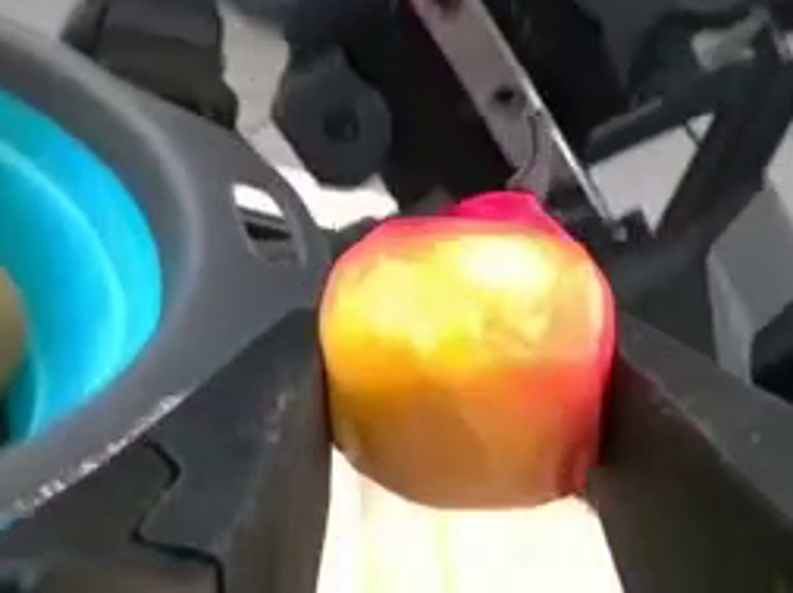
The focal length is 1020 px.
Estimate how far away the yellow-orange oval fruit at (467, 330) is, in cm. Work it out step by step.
Real size ~ 2.7 cm
Edge pixels: (467, 205), (467, 506)
Size in pixels = 506 - 205 = 301 px
Distance = focal length * real size / size in pixels = 1020 * 2.7 / 301 = 9.1 cm
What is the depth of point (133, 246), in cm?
22.7
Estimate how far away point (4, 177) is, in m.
0.25
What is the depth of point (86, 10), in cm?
53.9
